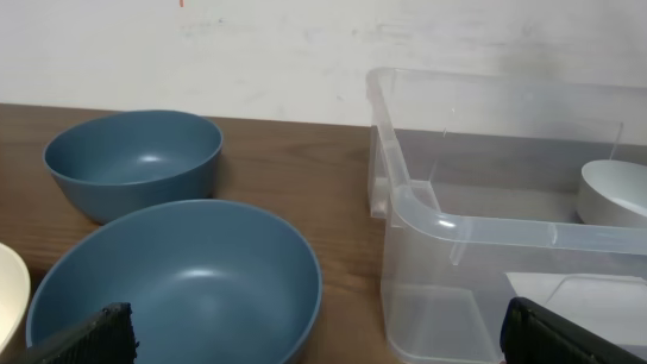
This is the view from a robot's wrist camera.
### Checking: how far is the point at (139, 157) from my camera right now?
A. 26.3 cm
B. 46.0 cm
B.

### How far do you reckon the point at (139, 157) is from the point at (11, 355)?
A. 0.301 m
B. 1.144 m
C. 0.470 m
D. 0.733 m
A.

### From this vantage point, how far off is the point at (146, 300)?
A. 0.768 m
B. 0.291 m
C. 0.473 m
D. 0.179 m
B.

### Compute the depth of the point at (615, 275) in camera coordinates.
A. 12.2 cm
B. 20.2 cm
B.

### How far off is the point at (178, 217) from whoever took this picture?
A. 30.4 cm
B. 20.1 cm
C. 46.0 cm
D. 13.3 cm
A.

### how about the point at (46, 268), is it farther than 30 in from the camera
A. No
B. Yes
A.

